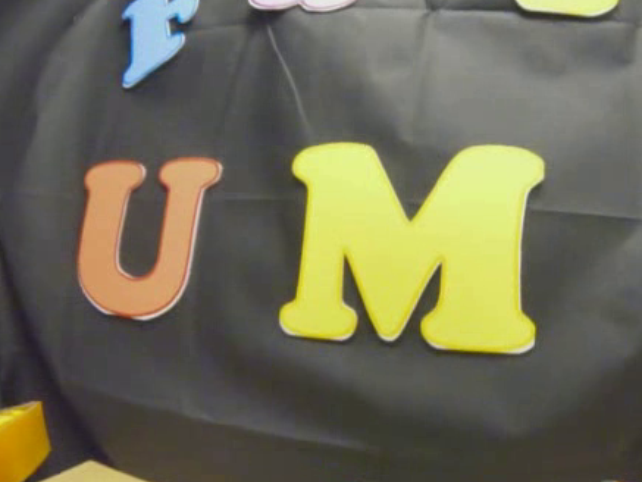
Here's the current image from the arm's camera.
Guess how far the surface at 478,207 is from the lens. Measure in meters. approx. 0.612 m
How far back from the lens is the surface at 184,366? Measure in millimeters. approx. 714 mm
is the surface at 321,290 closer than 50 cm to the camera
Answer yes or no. no
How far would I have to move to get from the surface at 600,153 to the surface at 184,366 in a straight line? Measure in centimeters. approx. 72.9 cm
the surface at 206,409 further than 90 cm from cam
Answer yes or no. no
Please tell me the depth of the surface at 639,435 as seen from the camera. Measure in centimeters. approx. 48.2 cm
